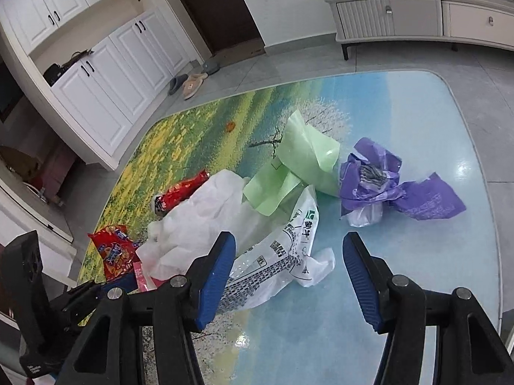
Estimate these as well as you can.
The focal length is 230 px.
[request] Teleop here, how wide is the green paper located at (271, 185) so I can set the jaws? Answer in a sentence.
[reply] Measured across, the green paper located at (271, 185) comes to 4.7 centimetres.
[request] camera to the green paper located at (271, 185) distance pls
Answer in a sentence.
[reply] The green paper located at (271, 185) appears at a camera distance of 20.1 centimetres.
